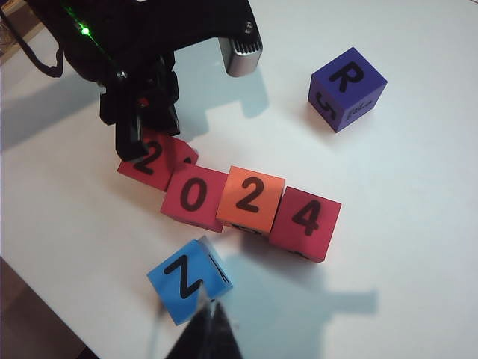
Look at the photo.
Query: Estimate the orange block at x=251, y=194's real width, not how big it looks in the image.
A. 0.050 m B. 0.014 m C. 0.021 m D. 0.033 m
Result: A
Query: Estimate the red foam cube at x=306, y=218's real width, not how big it looks in the image.
A. 0.032 m B. 0.022 m C. 0.048 m
Result: C
Query: If I'm looking through this camera, how far away is the purple cube at x=347, y=86?
A. 0.155 m B. 0.323 m
Result: B
